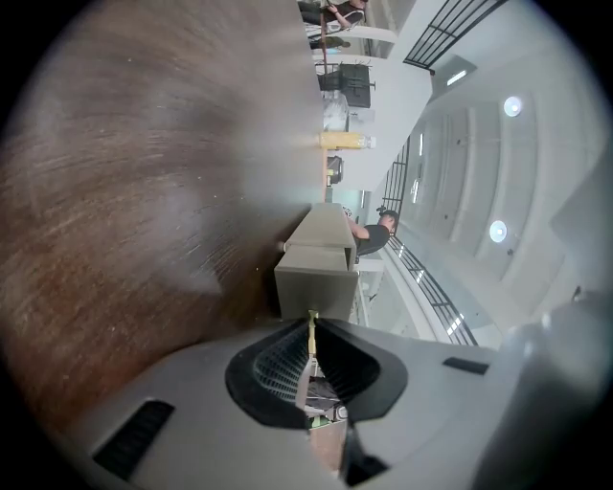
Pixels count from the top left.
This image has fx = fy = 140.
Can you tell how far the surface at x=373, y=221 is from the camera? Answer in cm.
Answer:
The surface at x=373, y=221 sits 524 cm from the camera.
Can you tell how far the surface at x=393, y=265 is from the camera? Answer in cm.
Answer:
The surface at x=393, y=265 sits 332 cm from the camera.
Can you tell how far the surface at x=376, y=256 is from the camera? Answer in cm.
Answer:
The surface at x=376, y=256 sits 417 cm from the camera.
